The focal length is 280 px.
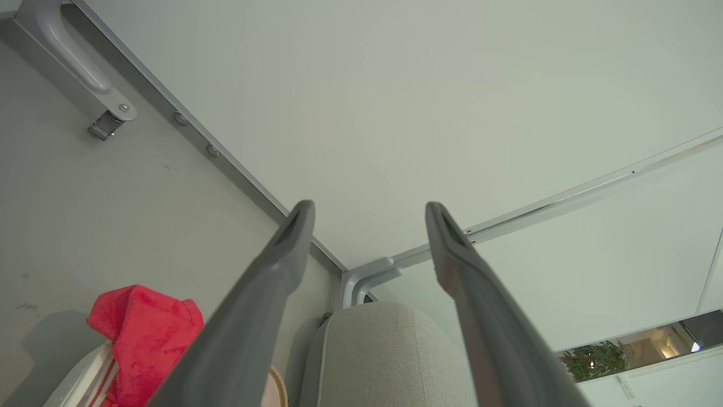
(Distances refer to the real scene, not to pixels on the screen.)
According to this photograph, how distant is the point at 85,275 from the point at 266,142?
42.5 cm

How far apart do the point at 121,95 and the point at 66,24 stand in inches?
7.39

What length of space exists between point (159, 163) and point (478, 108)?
0.67 metres

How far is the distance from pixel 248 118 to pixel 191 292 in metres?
0.39

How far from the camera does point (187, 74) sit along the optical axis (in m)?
0.57

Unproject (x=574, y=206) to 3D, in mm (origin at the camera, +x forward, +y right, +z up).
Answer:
(741, 581, 29)

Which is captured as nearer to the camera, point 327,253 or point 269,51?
point 269,51

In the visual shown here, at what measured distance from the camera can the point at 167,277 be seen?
47.6cm

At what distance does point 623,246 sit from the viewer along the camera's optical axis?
2.734 ft

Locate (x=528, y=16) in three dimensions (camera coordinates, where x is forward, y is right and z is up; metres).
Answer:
(0.477, 0.298, 0.360)

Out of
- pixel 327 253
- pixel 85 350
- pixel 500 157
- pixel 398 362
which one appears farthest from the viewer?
pixel 327 253

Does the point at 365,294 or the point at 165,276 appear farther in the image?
the point at 365,294

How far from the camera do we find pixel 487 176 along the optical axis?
27.65 inches

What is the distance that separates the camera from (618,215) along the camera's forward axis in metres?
0.76

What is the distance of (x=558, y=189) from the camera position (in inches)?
28.24

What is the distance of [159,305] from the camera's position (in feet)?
0.98

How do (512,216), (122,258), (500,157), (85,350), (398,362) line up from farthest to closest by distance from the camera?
(512,216)
(500,157)
(398,362)
(122,258)
(85,350)

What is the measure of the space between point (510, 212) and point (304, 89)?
2.045ft

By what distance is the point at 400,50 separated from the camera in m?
0.53

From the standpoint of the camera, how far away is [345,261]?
3.048ft

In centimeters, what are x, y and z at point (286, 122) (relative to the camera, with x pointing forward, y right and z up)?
(63.2, -17.3, 21.5)

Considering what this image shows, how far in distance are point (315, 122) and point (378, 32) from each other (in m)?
0.22

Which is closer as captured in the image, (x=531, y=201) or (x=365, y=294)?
(x=531, y=201)
